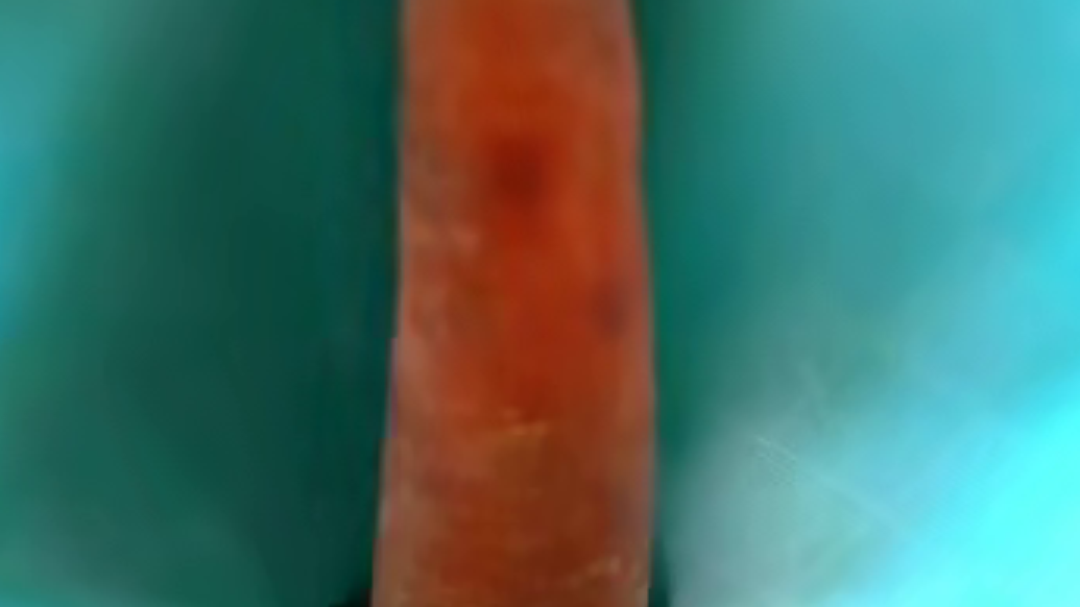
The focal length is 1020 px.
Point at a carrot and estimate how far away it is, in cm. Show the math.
Position in the image: (514, 492)
Edges: (399, 297), (649, 310)
Size in the image = sqrt((649 - 399)^2 + (310 - 297)^2) = 250 px
Real size ≈ 1.8 cm
Distance = focal length * real size / size in the image = 1020 * 1.8 / 250 = 7.3 cm
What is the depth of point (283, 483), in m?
0.090
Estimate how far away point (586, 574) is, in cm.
7.4
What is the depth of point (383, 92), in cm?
7.8
